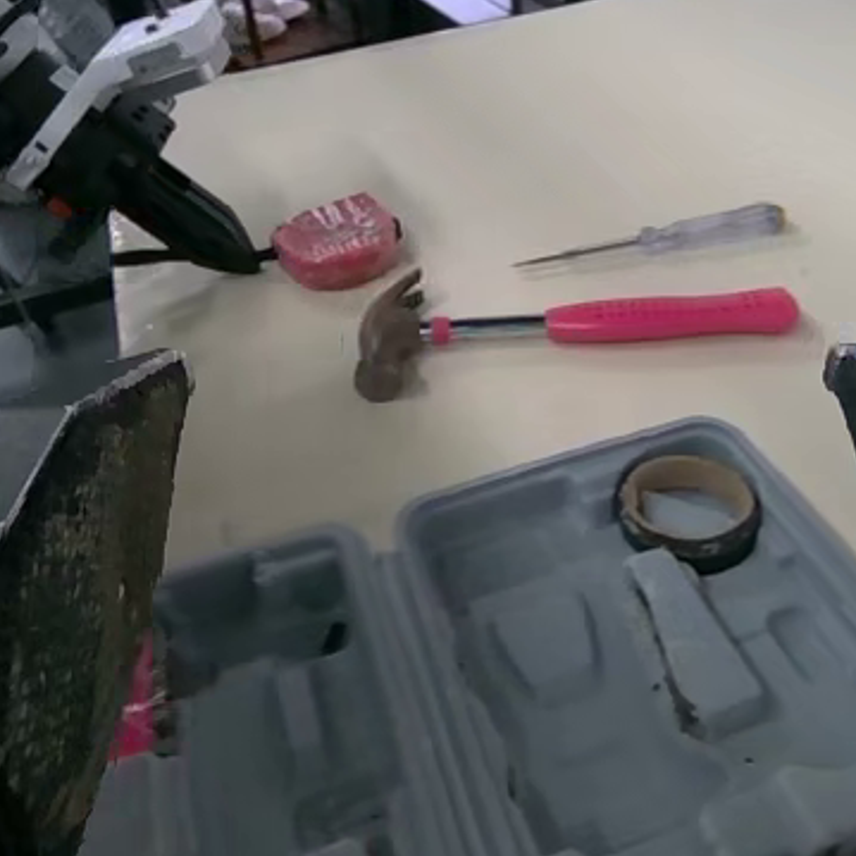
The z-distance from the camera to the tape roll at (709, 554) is 27 cm.
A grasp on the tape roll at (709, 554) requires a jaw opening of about 4 cm.
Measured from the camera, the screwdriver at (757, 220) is 43 cm away.
